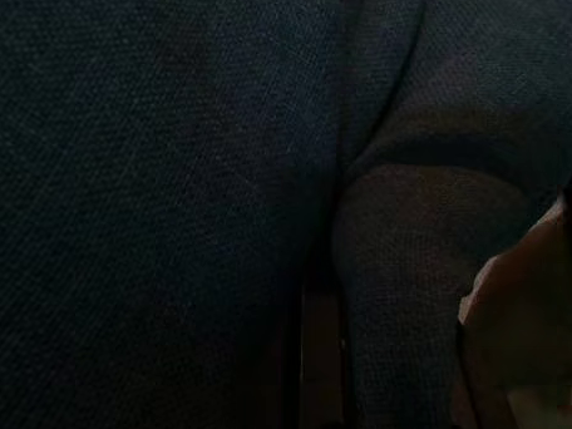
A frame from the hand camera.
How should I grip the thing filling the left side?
Gently, without snagging its surface

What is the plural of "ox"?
Oxen

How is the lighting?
The photo is very dark, with only a little light at the right side.

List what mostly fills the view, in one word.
Fabric

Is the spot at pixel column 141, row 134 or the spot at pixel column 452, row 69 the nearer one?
The spot at pixel column 141, row 134

